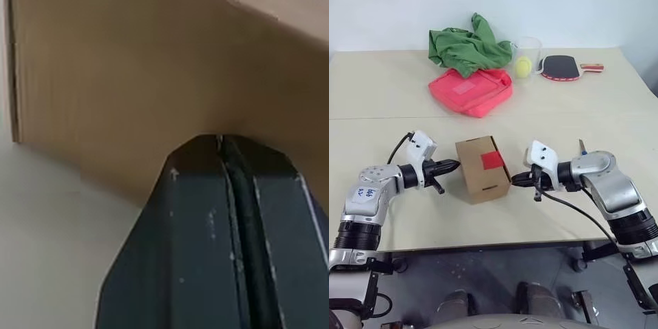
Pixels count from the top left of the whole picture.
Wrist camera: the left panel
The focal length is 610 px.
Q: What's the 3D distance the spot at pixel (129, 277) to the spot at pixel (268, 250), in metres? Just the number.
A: 0.015
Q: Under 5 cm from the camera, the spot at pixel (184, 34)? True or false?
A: false
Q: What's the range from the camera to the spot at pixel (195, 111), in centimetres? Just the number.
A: 9.3
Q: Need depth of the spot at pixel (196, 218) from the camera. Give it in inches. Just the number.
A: 2.7
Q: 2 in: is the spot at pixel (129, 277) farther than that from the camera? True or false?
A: true
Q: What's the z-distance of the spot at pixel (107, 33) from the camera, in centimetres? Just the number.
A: 9.1
